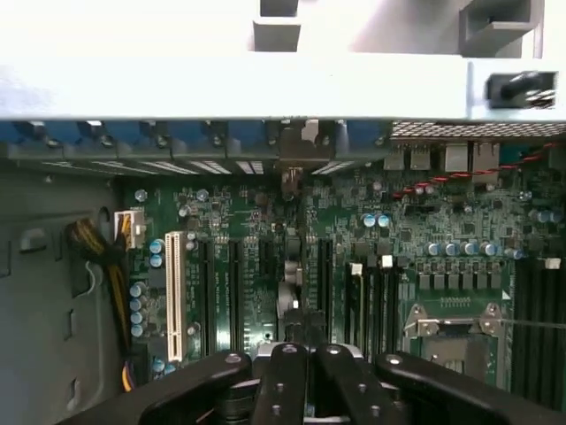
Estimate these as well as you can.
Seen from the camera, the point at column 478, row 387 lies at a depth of 3.5 in.
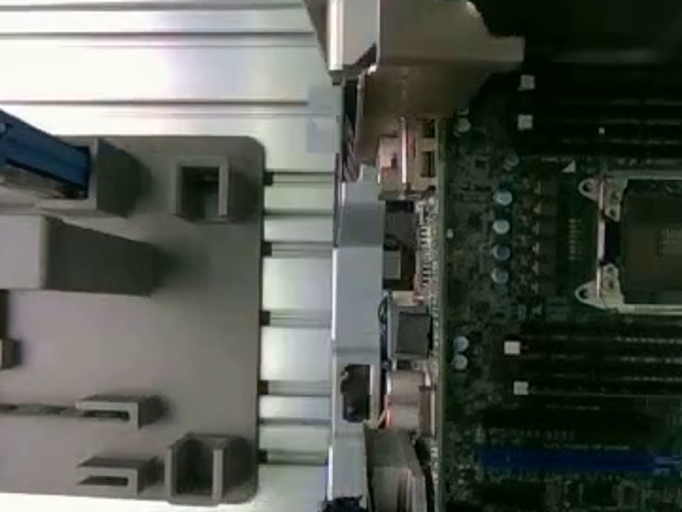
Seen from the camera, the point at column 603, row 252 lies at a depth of 15.2 in.
